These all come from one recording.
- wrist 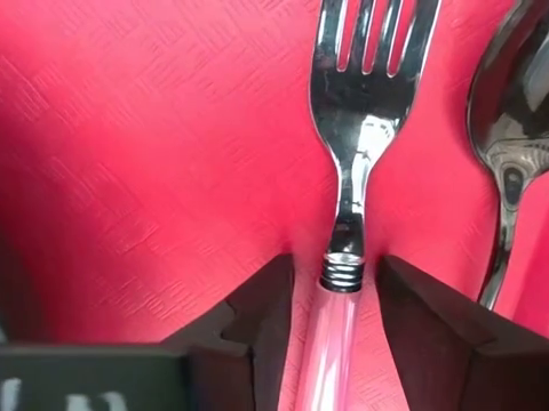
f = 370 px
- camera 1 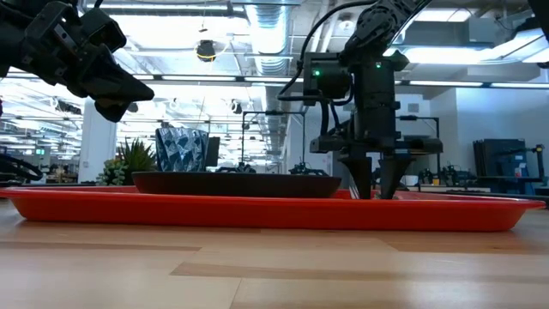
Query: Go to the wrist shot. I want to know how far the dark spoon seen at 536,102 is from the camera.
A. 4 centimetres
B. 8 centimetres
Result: B
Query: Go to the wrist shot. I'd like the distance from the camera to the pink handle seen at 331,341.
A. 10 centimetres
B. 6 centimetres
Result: A
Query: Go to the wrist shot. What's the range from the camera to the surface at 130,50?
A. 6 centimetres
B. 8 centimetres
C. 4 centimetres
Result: B
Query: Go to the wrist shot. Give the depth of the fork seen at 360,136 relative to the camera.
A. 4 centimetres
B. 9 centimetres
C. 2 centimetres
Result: B
